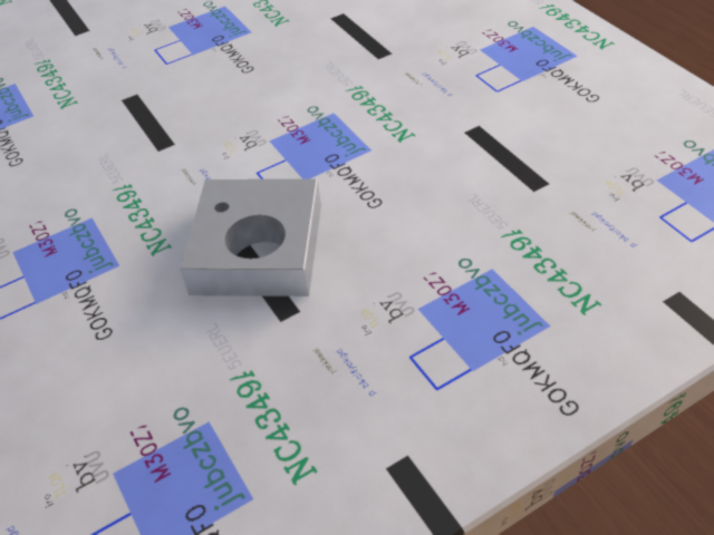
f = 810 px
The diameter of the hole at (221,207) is 0.8 centimeters.
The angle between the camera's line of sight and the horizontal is 48°.
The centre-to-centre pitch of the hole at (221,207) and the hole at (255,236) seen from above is 3.2 centimeters.
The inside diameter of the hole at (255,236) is 3.3 centimeters.
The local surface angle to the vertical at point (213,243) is 90°.
